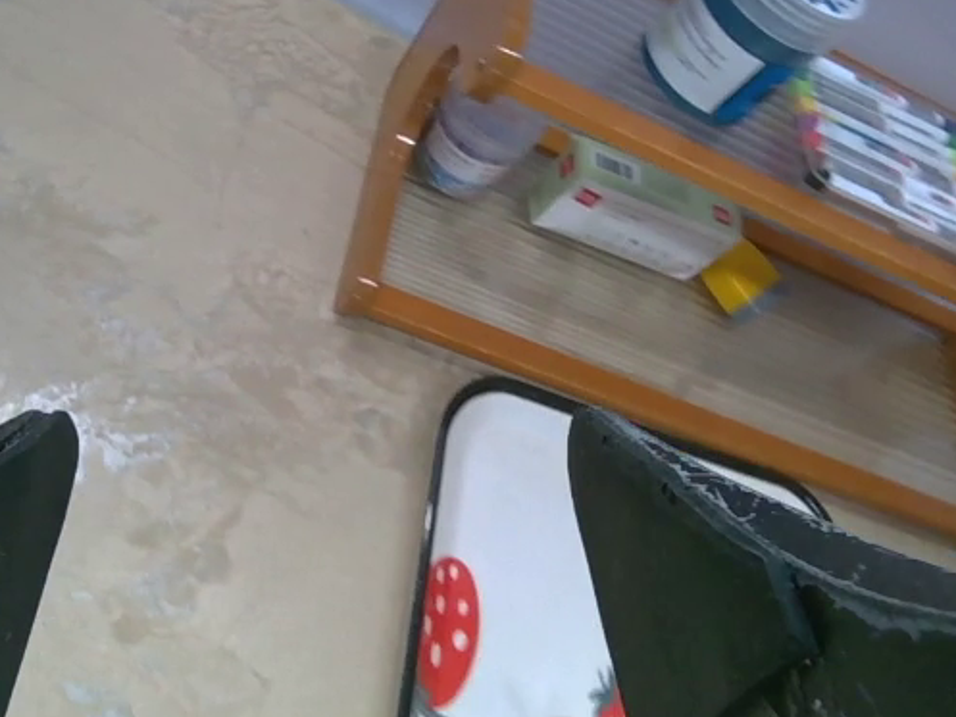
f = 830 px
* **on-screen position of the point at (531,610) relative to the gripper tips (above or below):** Below.
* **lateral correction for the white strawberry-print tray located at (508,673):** Right.
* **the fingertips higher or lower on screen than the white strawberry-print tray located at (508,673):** Higher.
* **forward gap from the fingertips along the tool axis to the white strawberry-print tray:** 4cm.
